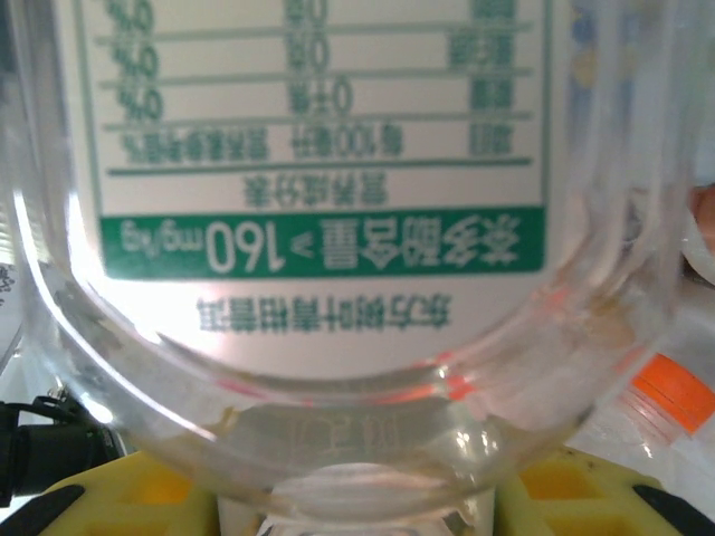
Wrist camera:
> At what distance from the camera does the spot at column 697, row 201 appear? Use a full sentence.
The spot at column 697, row 201 sits 16.4 cm from the camera.
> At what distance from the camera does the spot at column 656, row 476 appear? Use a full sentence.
The spot at column 656, row 476 sits 18.1 cm from the camera.
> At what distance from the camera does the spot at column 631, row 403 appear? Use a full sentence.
The spot at column 631, row 403 sits 17.7 cm from the camera.
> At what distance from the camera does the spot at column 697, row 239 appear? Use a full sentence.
The spot at column 697, row 239 sits 16.0 cm from the camera.
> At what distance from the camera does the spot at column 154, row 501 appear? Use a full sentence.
The spot at column 154, row 501 sits 6.1 cm from the camera.
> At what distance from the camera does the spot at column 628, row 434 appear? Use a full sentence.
The spot at column 628, row 434 sits 18.9 cm from the camera.
